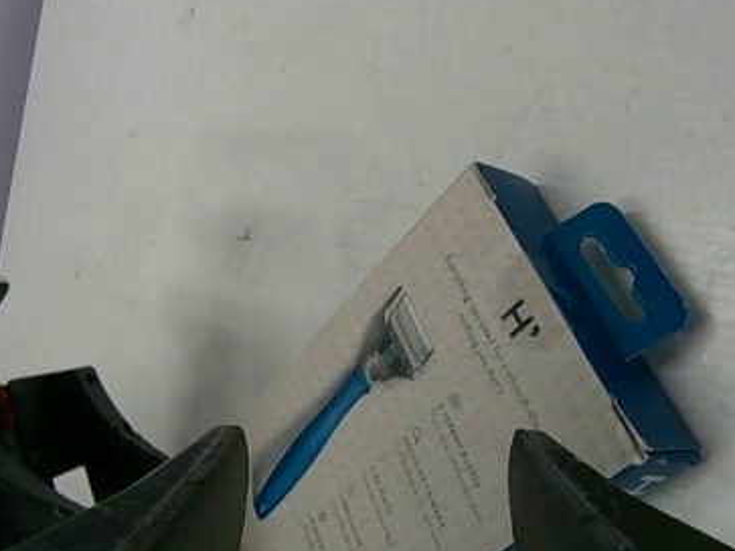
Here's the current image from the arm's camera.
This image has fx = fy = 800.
In the approach direction, what's the distance between the fingertips and the box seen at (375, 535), in centimetres? Just the number.
Answer: 4.4
Determine the left-right offset of the box from the fingertips. I need it in centimetres. Just the number. Count right as positive.
Answer: +0.2
